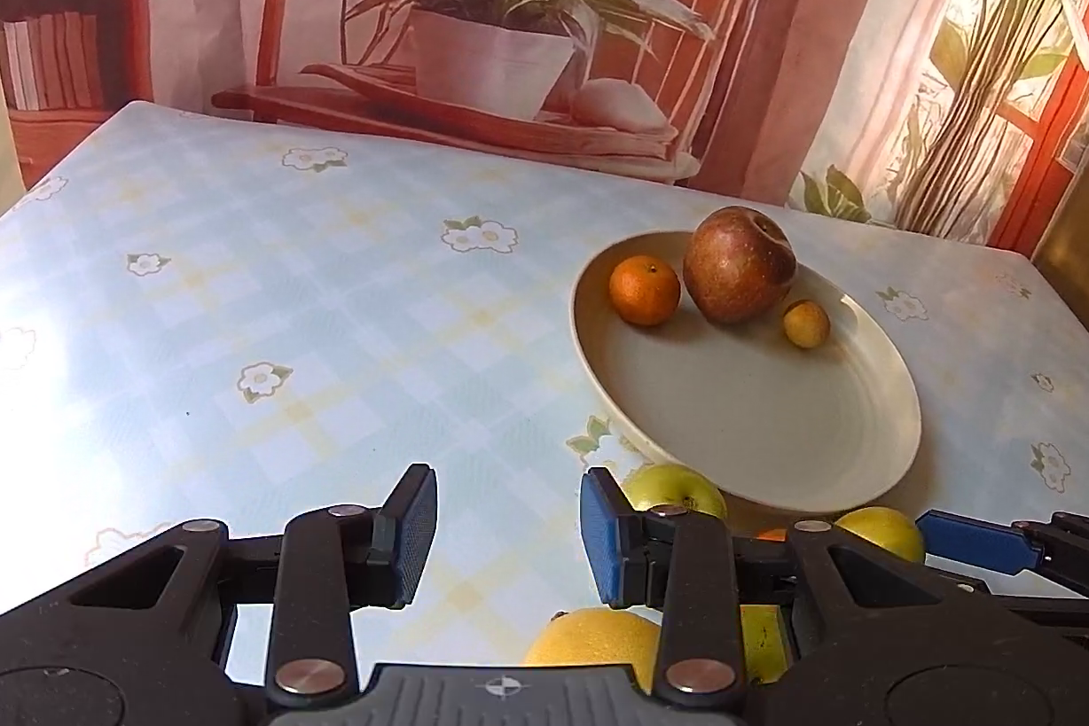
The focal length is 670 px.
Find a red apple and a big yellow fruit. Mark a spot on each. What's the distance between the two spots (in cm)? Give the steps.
Red apple: at (741, 266), depth ≈ 32.6 cm
Big yellow fruit: at (884, 522), depth ≈ 22.1 cm
Offset in the image plane ≈ 11.0 cm
Depth offset = 32.6 − 22.1 = 10.5 cm
Total distance = √(offset in the image plane² + depth offset²) = √(11.0² + 10.5²) = 15.2 cm
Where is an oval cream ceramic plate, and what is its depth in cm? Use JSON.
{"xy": [820, 430], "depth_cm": 30.8}
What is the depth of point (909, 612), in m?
0.062
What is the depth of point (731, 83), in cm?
54.9
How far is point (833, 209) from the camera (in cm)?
64.4
